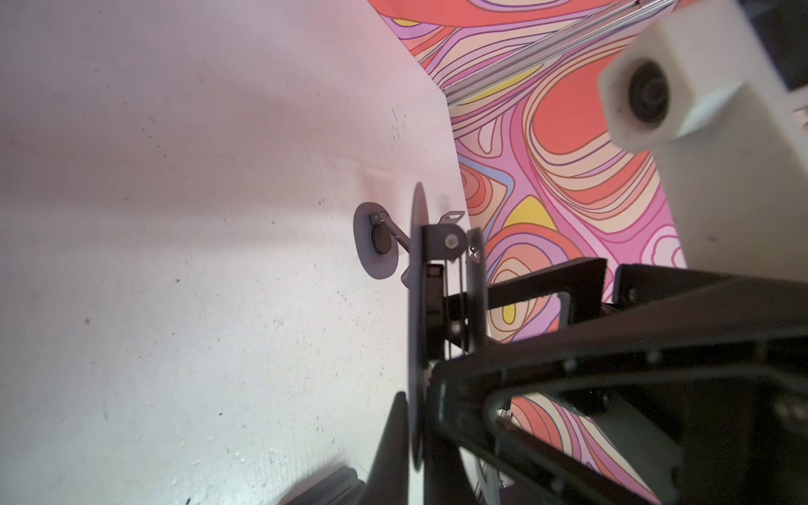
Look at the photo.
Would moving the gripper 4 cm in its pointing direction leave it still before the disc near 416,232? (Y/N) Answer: N
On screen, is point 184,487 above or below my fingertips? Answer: below
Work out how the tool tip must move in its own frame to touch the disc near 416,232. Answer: right: 0.4 cm; up: 5.1 cm; forward: 2.2 cm
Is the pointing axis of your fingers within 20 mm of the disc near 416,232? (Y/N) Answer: N
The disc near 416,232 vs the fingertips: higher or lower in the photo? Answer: higher
